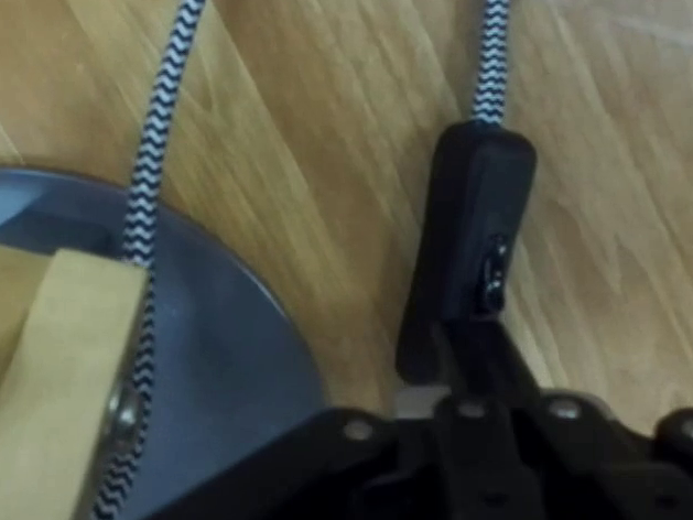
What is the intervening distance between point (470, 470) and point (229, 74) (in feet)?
0.34

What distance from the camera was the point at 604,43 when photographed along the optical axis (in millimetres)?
177

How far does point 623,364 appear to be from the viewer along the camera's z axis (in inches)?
7.75

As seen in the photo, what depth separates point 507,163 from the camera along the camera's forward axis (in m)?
0.16

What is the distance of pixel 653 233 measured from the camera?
0.620 feet

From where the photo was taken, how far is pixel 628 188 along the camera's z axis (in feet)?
0.61

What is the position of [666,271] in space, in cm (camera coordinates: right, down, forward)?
(7.5, 0.3, 19.2)

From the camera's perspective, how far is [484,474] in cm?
10.2

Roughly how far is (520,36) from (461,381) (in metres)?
0.08

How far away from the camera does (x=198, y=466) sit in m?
0.18

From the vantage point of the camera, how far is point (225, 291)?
177 millimetres

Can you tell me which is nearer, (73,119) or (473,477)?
(473,477)

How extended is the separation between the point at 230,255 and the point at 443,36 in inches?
2.57

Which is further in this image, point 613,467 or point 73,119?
point 73,119

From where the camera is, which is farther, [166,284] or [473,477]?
[166,284]

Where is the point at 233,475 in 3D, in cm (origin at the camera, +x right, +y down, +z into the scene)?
(-1.5, 2.9, 10.8)

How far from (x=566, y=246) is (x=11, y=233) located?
0.403ft

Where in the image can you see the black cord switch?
(467, 221)
